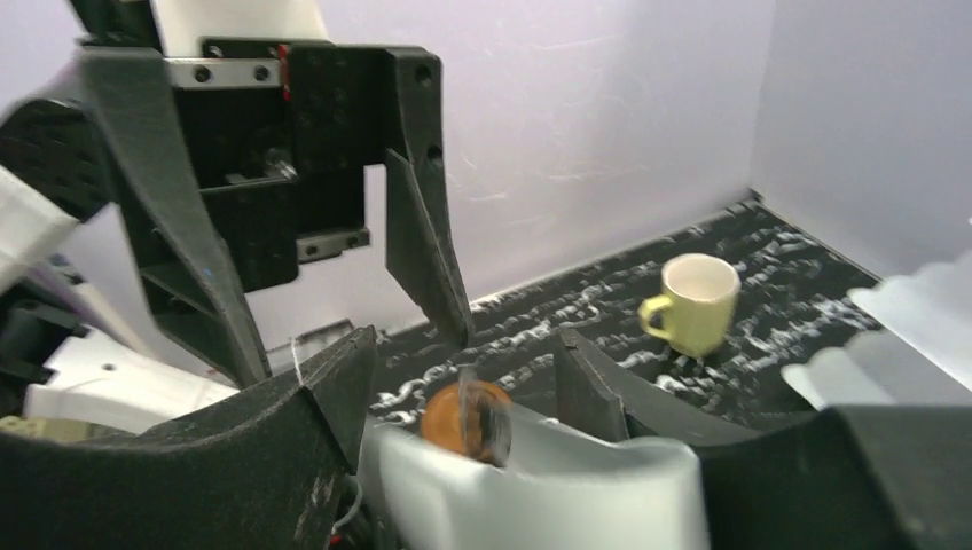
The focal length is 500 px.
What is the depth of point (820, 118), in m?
0.714
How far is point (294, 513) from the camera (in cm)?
8.5
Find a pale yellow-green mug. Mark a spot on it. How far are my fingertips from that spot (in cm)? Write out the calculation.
Where the fingertips would meet: at (460, 339), depth ~ 14.9 cm
Pale yellow-green mug: at (694, 303), depth ~ 55.6 cm
Ahead = object depth - fingertip depth = 55.6 - 14.9 = 40.7 cm
Right of the fingertips ~ 24.0 cm
Down from the fingertips ~ 0.8 cm
Distance = sqrt(ahead**2 + right**2 + down**2) = sqrt(40.7**2 + 24.0**2 + 0.8**2) = 47.3 cm
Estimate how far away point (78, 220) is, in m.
0.271
